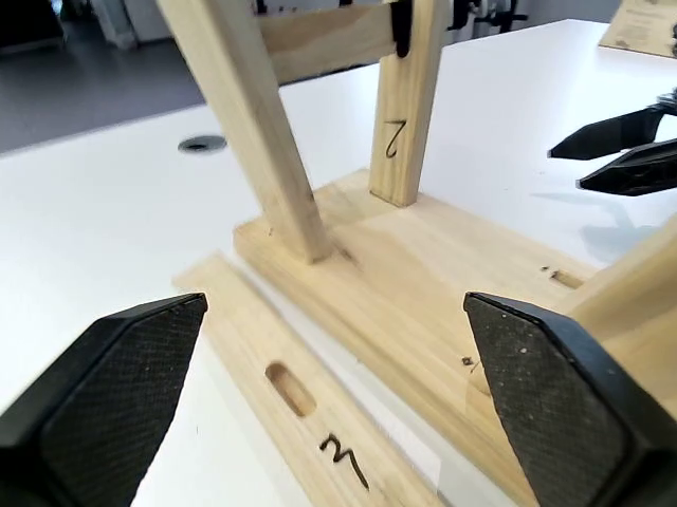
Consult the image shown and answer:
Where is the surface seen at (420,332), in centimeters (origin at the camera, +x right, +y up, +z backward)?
(4.0, -2.7, -15.6)

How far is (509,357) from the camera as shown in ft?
0.25

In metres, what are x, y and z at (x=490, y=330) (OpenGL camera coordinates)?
(0.039, -0.014, -0.083)

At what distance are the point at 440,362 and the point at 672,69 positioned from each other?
88.3cm

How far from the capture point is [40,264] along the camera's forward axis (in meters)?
0.24

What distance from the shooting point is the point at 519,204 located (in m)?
0.28

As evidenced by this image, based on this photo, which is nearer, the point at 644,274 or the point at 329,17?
the point at 644,274

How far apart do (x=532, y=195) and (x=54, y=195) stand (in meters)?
0.45

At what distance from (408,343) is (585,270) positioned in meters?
0.12

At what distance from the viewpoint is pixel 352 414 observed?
0.434 feet

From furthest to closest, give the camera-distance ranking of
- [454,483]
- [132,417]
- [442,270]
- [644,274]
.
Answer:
[442,270] → [454,483] → [644,274] → [132,417]

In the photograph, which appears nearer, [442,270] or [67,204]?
[442,270]

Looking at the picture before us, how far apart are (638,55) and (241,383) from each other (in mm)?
1016

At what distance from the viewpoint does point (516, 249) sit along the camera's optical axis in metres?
0.20

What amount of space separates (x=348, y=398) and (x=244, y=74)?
0.457 feet

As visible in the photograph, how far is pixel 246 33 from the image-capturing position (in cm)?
12.2

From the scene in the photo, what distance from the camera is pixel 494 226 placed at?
220mm

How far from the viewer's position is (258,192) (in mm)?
181

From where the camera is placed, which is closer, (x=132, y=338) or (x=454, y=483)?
(x=132, y=338)

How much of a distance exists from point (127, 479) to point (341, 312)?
114 mm

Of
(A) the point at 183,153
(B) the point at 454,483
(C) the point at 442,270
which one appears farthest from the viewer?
(A) the point at 183,153

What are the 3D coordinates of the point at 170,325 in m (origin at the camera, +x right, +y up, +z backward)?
(-0.041, -0.012, -0.079)

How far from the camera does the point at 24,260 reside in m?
0.24
